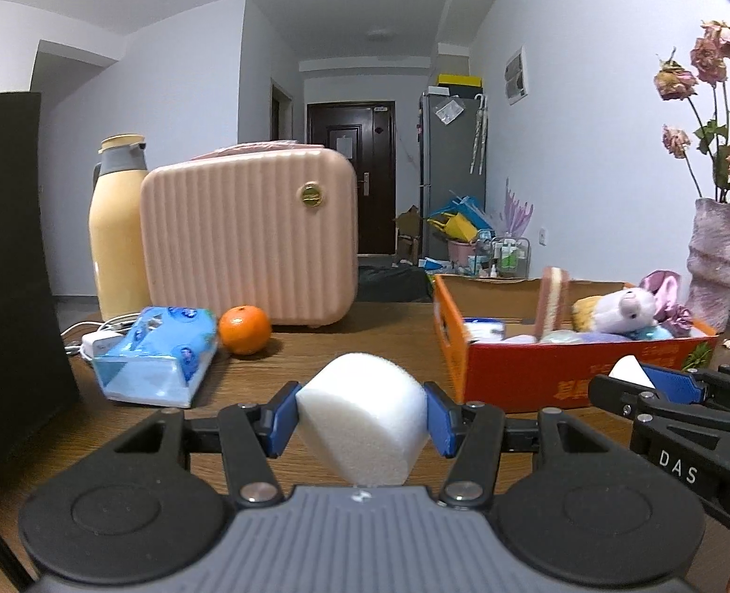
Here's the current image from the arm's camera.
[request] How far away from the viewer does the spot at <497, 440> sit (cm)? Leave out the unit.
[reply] 8.1
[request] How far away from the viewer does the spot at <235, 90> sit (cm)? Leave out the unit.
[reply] 230.3
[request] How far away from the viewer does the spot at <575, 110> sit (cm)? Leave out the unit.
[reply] 125.3
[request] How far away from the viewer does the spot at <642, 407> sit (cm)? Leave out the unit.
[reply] 11.7
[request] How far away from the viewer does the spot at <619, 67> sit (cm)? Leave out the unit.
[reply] 83.4
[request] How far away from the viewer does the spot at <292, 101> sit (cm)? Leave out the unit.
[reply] 378.4
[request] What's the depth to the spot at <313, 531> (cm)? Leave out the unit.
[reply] 4.8
